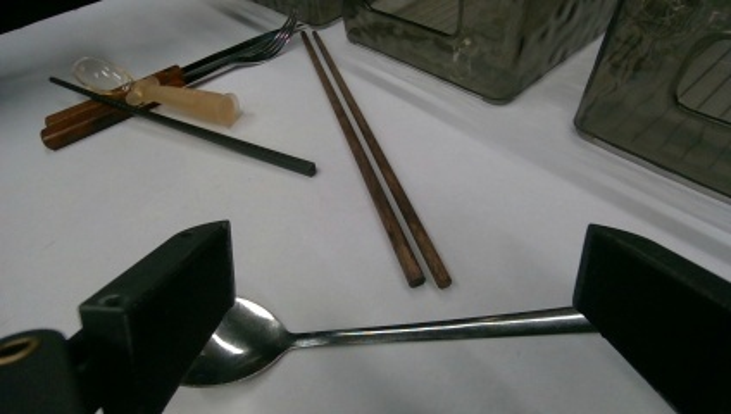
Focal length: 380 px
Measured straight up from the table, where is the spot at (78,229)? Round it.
0 inches
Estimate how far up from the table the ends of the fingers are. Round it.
2 inches
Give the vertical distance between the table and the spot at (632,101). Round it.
1 inch
